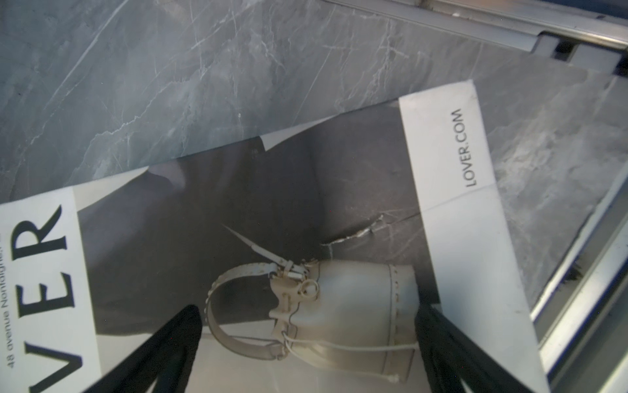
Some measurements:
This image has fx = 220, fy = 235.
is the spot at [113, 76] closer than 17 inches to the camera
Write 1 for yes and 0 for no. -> 1
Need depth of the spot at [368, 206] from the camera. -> Roughly 95 millimeters from the viewpoint.
